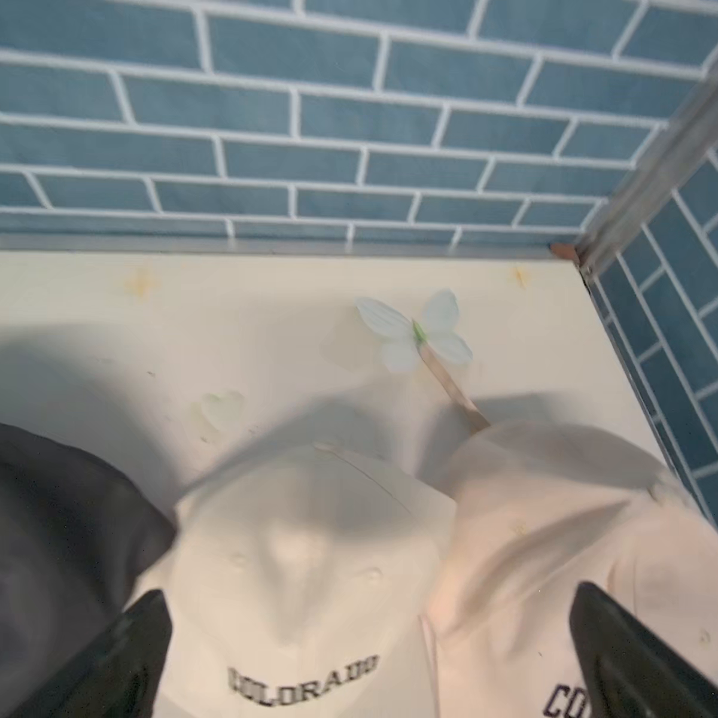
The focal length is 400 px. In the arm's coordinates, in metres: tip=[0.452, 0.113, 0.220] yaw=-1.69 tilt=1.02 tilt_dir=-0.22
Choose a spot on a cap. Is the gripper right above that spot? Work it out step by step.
Cap: pixel (295, 577)
Going straight down, the gripper lands at: (322, 619)
Error right in the picture ≈ -0.015 m
Error up in the picture ≈ 0.016 m
Picture right, in the arm's axes = (cos(yaw), sin(yaw)) = (cos(-1.69), sin(-1.69)) = (-0.119, -0.993)
Picture up, in the arm's axes = (-sin(yaw), cos(yaw)) = (0.993, -0.119)
Move = error right × picture right + error up × picture up = -0.015 × (-0.119, -0.993) + 0.016 × (0.993, -0.119) = (0.018, 0.013) m
Target = tip + move = (0.452, 0.113) + (0.018, 0.013) = (0.470, 0.126) m
Distance to move = √(0.018² + 0.013²) = 0.022 m
Lined up (within 0.02 m)? 0.022 ≥ 0.02, so no
